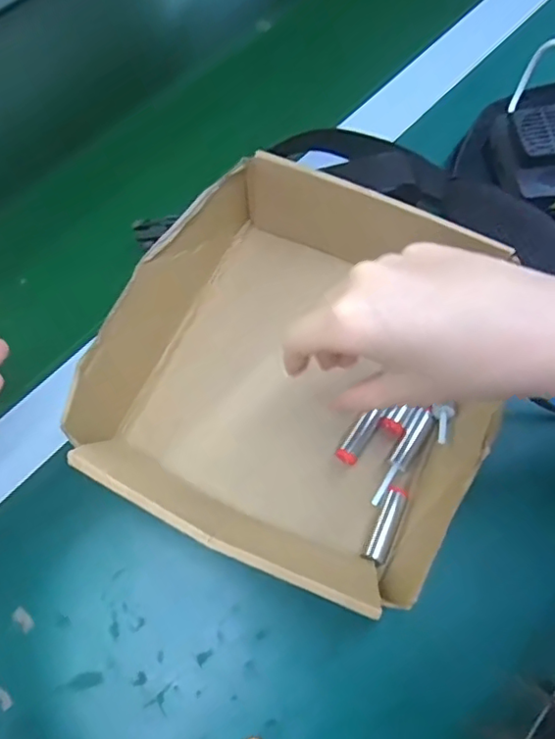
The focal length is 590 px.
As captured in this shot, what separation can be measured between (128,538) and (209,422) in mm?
83

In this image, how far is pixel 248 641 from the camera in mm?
323

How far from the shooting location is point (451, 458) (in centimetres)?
33.6

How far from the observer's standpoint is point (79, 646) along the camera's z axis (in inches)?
12.47

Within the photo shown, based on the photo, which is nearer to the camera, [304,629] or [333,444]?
[304,629]

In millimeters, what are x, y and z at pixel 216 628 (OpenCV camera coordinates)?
(-34, 143, 323)

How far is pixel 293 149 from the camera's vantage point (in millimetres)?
451

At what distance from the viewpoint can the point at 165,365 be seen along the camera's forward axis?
14.75 inches

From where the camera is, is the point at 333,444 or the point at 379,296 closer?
the point at 379,296

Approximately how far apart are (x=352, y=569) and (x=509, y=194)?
27.2 cm

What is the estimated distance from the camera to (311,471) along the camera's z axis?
36.4 cm

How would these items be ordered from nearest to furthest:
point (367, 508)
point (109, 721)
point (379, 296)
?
point (379, 296) → point (109, 721) → point (367, 508)

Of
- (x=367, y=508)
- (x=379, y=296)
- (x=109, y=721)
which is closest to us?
(x=379, y=296)

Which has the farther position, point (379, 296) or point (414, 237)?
point (414, 237)

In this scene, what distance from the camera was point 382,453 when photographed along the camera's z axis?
0.361 metres

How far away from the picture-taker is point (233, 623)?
32.5cm

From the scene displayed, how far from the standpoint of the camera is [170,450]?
1.178ft

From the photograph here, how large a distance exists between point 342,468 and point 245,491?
61mm

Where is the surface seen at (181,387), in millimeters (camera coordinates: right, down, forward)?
(-61, 12, 373)

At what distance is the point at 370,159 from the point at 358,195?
60 mm

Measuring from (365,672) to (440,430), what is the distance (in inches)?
5.54

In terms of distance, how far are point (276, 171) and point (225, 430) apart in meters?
0.166

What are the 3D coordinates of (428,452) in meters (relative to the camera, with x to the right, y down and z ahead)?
(0.089, 0.049, 0.348)
